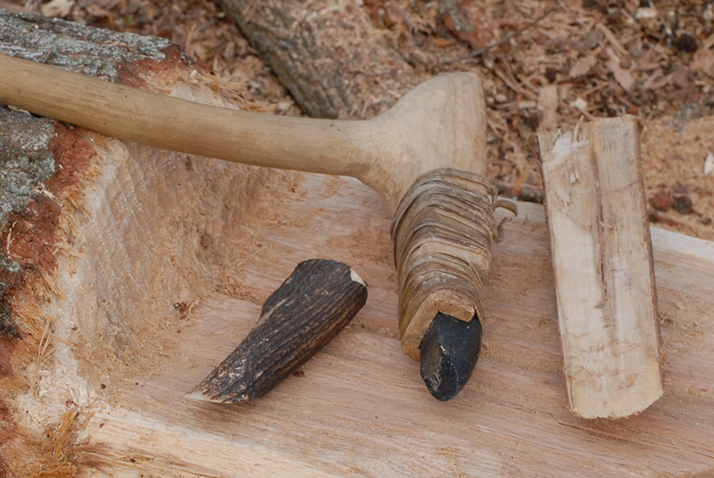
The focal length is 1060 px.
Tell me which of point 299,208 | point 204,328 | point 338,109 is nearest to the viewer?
point 204,328

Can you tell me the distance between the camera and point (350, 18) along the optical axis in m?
3.88

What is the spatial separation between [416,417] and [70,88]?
3.34 feet

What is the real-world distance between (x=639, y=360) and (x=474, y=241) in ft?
1.45

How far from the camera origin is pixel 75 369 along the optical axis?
6.80 feet

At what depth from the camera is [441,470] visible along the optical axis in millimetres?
2059

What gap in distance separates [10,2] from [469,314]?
8.72 feet

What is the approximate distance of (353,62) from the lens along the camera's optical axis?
12.2 ft

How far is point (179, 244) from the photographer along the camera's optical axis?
8.21ft

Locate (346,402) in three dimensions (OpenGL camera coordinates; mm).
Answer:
(-23, -347, -2235)

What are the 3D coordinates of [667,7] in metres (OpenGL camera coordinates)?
(1.16, 0.86, -4.32)

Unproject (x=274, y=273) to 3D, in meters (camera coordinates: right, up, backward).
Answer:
(-0.21, -0.09, -2.63)

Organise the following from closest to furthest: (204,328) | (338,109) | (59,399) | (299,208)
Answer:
(59,399) < (204,328) < (299,208) < (338,109)

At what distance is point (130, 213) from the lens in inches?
92.5

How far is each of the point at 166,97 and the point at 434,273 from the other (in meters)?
0.70

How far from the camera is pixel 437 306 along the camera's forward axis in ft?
7.48

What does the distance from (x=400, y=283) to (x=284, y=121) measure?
0.47 m

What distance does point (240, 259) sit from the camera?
2659 millimetres

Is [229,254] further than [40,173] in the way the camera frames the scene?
Yes

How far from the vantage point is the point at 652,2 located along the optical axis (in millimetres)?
4331

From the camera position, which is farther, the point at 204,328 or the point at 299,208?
the point at 299,208

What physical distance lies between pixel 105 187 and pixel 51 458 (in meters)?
0.61

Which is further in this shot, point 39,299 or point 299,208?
point 299,208
